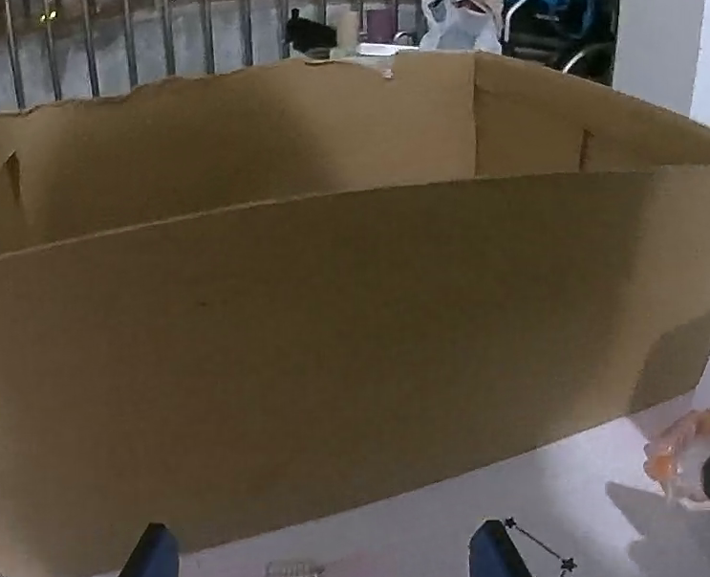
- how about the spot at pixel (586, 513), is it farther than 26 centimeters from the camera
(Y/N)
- N.
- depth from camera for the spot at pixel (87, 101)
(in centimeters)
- About 28.8 centimeters.
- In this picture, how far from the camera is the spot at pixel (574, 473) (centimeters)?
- About 20.7 centimeters.
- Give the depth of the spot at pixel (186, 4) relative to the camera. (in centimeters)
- About 205.4 centimeters.
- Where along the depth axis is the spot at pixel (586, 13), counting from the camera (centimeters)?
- About 152.4 centimeters.
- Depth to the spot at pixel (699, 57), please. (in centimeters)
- About 111.8 centimeters.
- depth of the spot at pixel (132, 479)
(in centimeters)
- About 14.8 centimeters.
